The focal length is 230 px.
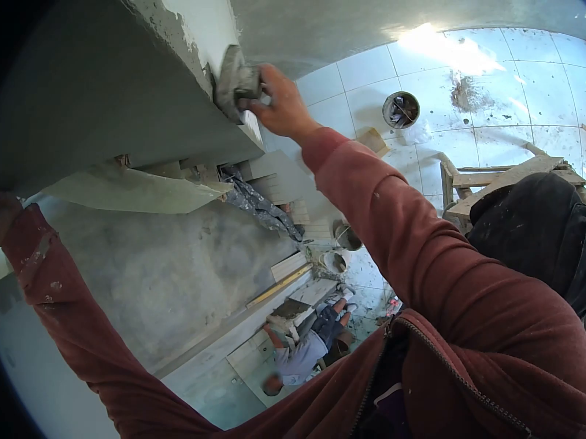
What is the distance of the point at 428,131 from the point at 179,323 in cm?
269.5

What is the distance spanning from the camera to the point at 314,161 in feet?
0.916

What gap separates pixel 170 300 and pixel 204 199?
5.161ft

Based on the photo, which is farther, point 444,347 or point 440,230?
point 440,230

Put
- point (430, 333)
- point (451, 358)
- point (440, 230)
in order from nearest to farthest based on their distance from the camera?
point (451, 358), point (430, 333), point (440, 230)

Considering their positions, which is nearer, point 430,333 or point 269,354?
point 430,333

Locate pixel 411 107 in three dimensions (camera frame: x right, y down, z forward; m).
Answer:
(0.855, -0.844, 1.351)

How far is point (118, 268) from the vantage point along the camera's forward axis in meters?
1.493

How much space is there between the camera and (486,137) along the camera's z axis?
1066 millimetres

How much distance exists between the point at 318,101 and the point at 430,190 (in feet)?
4.380

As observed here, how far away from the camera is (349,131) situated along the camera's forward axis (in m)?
1.859

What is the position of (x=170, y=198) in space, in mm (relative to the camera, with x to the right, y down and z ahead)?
(-365, -62, 598)

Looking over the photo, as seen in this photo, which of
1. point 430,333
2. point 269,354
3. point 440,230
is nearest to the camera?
point 430,333

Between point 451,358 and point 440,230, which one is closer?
point 451,358

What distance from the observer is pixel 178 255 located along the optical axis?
1.850 m

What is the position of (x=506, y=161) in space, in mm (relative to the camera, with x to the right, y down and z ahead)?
(1495, -441, 1018)

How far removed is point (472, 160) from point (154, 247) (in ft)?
8.778

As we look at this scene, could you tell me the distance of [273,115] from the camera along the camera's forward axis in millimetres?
271

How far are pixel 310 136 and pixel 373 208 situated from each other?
0.395 feet

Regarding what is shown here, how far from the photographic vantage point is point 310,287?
2.585 m

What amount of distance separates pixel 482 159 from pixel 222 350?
2.873m

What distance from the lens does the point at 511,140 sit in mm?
945

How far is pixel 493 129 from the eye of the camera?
101.5cm
